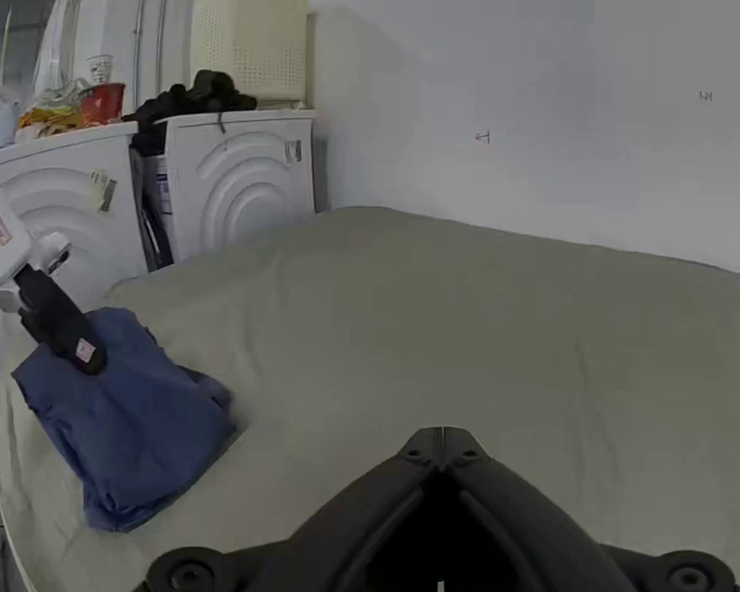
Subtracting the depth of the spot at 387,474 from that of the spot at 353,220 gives 98.4 cm.
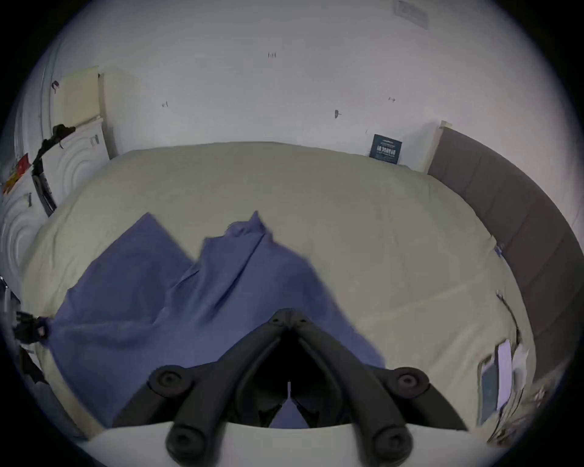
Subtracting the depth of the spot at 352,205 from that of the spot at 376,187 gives 9.5 cm.
